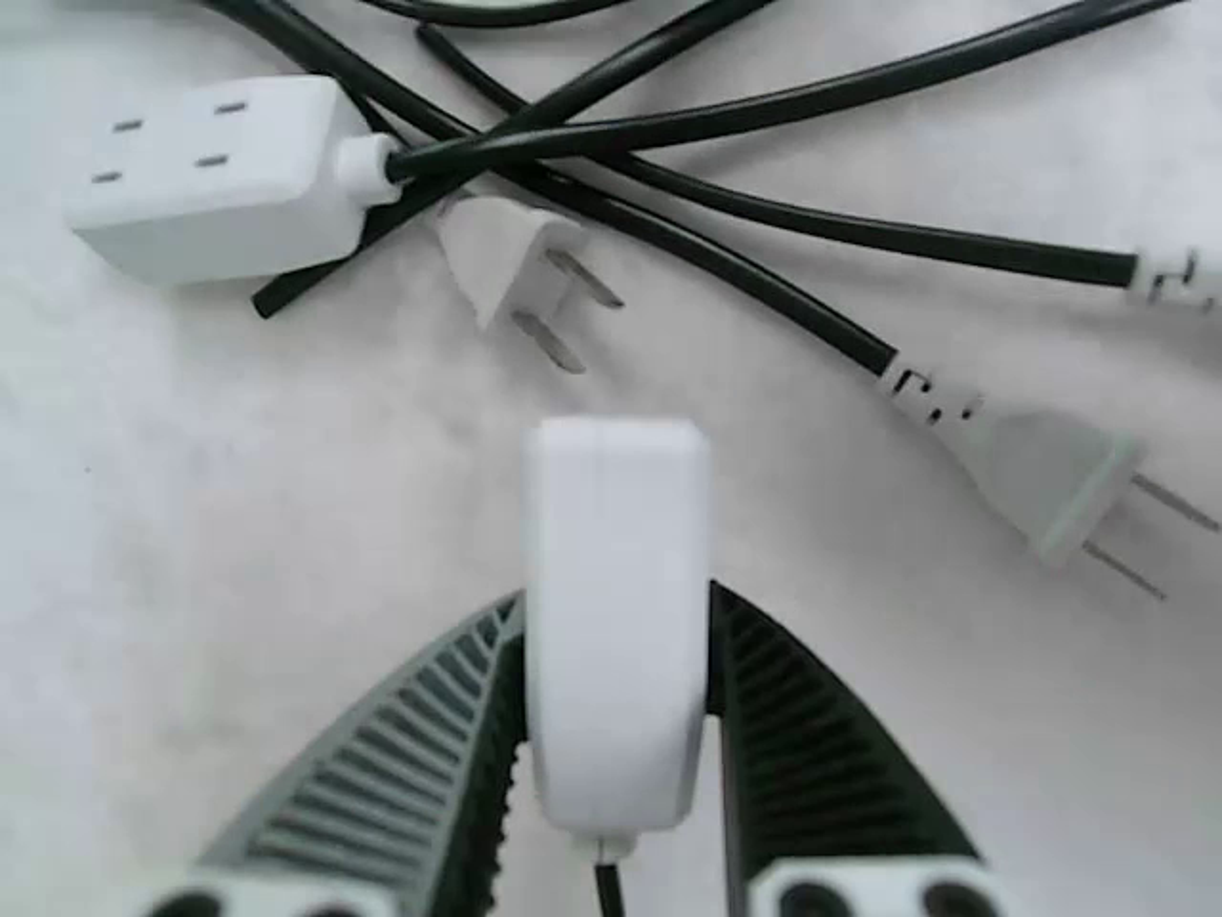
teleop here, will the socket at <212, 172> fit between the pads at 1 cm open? No
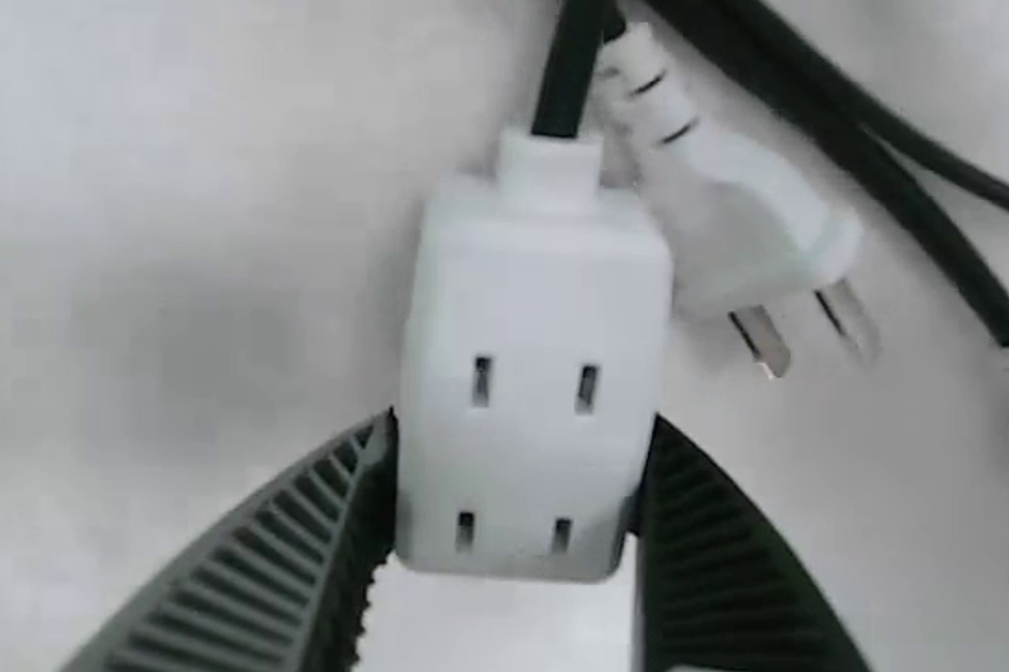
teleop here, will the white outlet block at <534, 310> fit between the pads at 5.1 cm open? Yes
